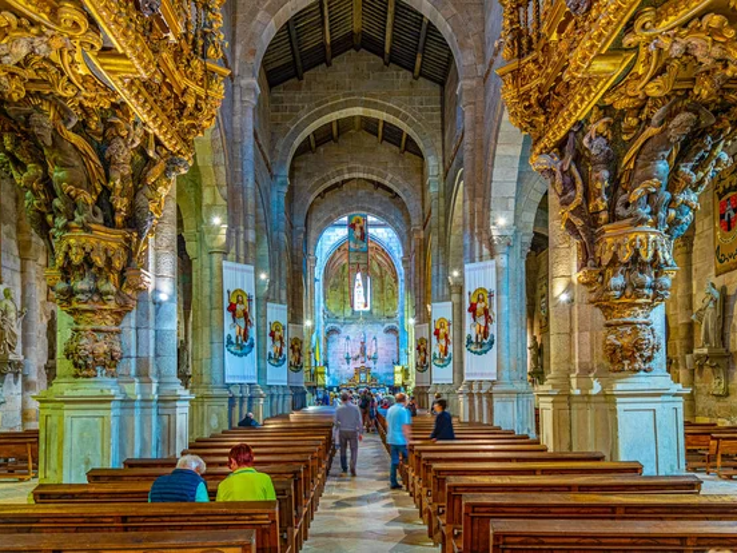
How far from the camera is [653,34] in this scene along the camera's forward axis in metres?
5.54

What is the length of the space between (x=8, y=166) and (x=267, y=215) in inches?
675

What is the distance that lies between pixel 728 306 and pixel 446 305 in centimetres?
674

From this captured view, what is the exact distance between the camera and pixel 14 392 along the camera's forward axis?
16.7 metres

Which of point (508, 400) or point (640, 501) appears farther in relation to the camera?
point (508, 400)

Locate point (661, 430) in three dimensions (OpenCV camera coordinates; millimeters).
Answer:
(2874, 1512, 8025)

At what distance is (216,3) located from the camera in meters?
8.71

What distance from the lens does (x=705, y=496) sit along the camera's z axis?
543cm

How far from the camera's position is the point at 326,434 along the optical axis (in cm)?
1450

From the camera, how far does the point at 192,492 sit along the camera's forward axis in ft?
18.0

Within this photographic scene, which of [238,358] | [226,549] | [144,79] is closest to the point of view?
[226,549]

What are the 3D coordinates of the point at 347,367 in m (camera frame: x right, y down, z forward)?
(-1.54, 6.79, 60.85)

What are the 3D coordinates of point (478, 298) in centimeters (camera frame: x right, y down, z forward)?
(205, 41, 1524)

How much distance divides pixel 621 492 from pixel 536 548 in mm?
2518

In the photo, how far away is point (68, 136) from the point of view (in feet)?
23.1

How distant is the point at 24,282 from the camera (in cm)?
1725

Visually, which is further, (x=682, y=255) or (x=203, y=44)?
(x=682, y=255)

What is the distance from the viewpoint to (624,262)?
7286 mm

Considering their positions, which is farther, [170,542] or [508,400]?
[508,400]

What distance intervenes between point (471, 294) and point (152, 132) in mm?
8853

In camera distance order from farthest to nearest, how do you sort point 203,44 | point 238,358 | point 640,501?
point 238,358, point 203,44, point 640,501

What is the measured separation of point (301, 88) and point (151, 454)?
18.2m

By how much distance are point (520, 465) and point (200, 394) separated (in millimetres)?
9821
